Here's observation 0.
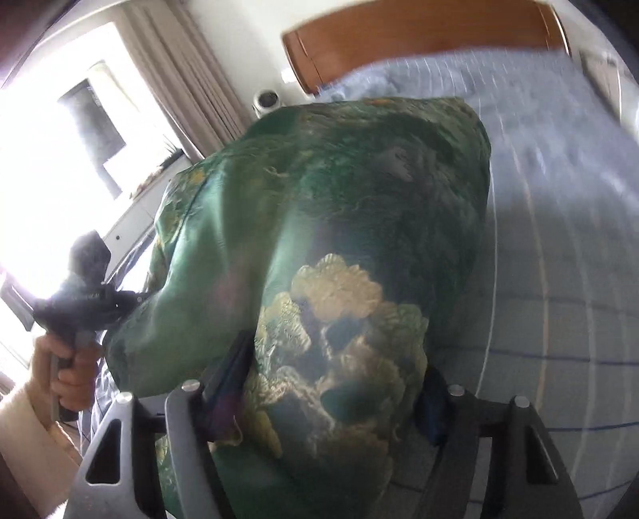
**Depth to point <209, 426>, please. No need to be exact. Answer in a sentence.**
From the look of it, point <209, 426> is 60 millimetres from the camera.

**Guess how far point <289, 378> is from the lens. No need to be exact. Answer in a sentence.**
From the look of it, point <289, 378> is 72 millimetres from the camera.

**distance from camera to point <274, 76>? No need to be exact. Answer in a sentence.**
In camera coordinates, point <274, 76> has a depth of 1440 millimetres.

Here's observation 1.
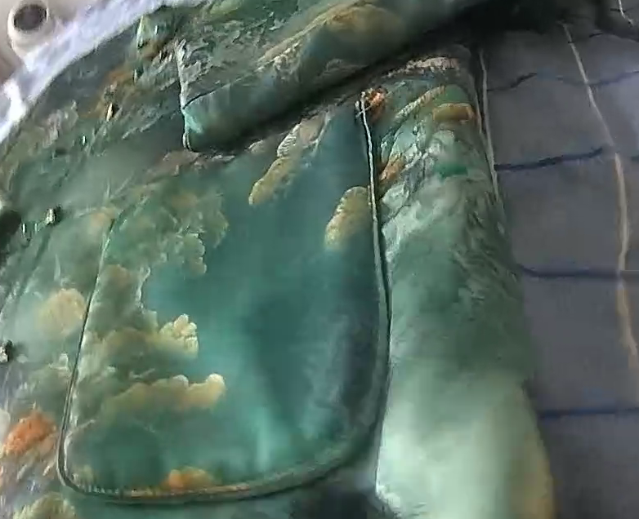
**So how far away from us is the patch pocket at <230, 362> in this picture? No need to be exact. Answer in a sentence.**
Relative to the camera, the patch pocket at <230, 362> sits at a depth of 148 millimetres.

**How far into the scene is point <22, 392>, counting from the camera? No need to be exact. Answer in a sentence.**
The distance between the camera and point <22, 392> comes out to 197 millimetres.

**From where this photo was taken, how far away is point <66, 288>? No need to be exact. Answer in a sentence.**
Seen from the camera, point <66, 288> lies at a depth of 229 millimetres.

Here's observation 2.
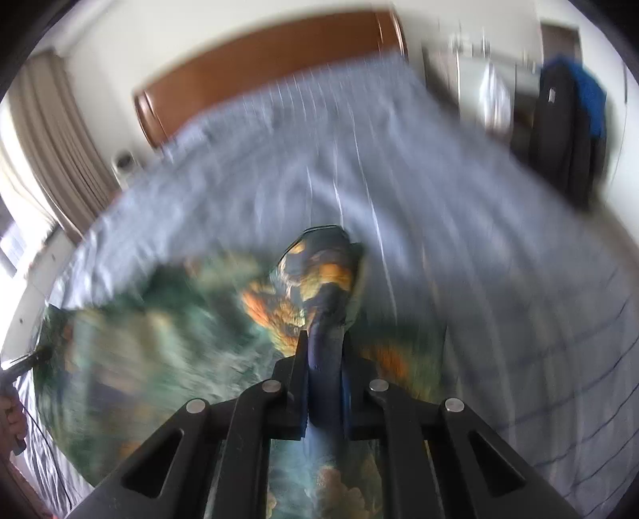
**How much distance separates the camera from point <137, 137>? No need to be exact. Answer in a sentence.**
Point <137, 137> is at a depth of 1319 millimetres.

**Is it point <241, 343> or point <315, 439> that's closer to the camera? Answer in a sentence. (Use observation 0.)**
Of point <241, 343> and point <315, 439>, the camera is closer to point <315, 439>.

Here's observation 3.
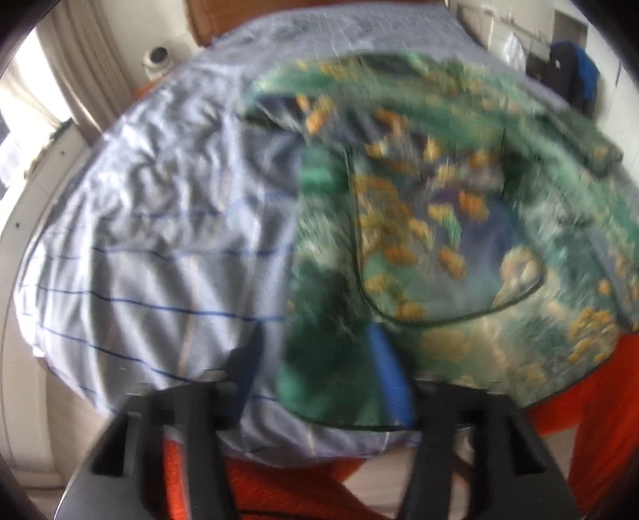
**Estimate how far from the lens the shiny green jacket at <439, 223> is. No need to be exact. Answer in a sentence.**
In camera coordinates, the shiny green jacket at <439, 223> has a depth of 155 millimetres.

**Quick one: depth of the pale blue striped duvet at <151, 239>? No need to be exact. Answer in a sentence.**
Relative to the camera, the pale blue striped duvet at <151, 239> sits at a depth of 206 millimetres.

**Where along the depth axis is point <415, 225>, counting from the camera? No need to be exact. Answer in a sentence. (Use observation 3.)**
The range from the camera to point <415, 225> is 155 millimetres.

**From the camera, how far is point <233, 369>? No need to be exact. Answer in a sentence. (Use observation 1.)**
The distance between the lens and point <233, 369> is 145 millimetres.

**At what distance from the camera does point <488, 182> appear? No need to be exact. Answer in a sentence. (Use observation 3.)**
The camera sees point <488, 182> at a depth of 169 millimetres.

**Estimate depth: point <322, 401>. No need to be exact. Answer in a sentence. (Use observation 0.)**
In camera coordinates, point <322, 401> has a depth of 65 millimetres.

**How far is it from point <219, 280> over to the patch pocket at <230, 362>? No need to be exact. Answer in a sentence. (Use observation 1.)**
The distance separating point <219, 280> and the patch pocket at <230, 362> is roughly 36 millimetres.

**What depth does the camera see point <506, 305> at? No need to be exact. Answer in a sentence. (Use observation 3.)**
Point <506, 305> has a depth from the camera of 122 millimetres.

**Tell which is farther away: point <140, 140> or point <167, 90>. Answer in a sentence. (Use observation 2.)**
Between point <140, 140> and point <167, 90>, the greater distance from the camera belongs to point <140, 140>.

